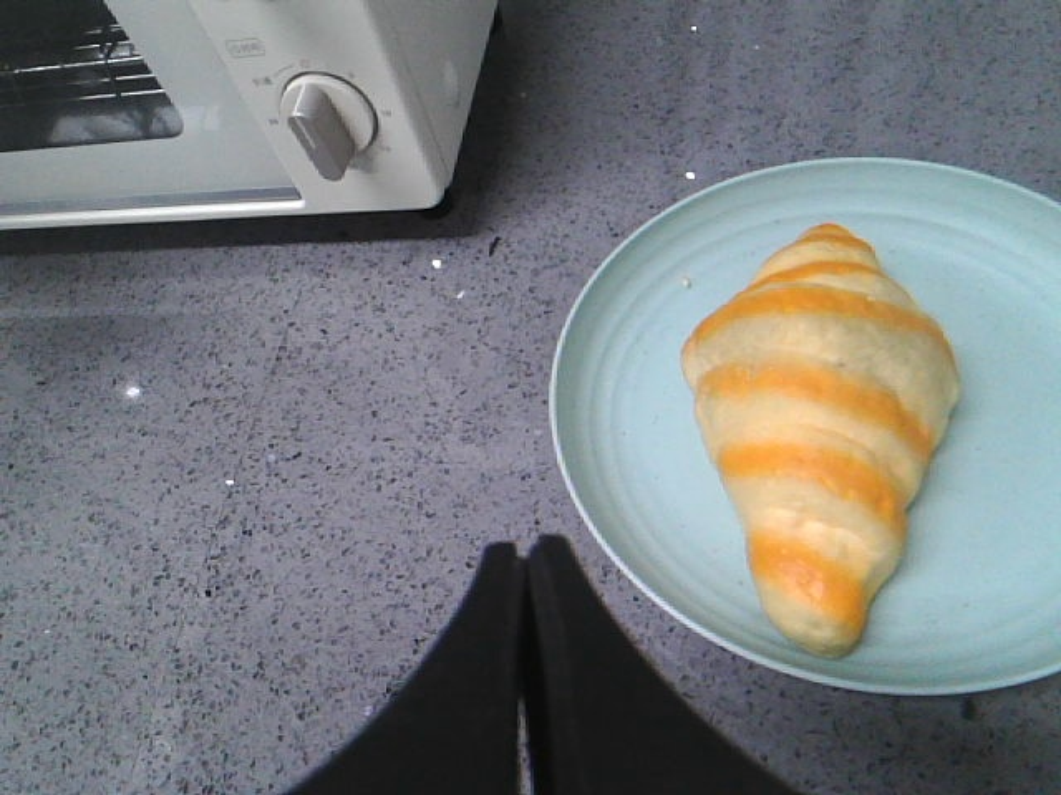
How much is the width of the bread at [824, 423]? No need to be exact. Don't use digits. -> seventy-seven millimetres
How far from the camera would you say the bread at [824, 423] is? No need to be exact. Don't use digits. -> two hundred thirty-six millimetres
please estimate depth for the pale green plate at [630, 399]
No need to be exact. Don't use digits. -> three hundred one millimetres
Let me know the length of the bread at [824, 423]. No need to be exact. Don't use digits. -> one hundred fifteen millimetres
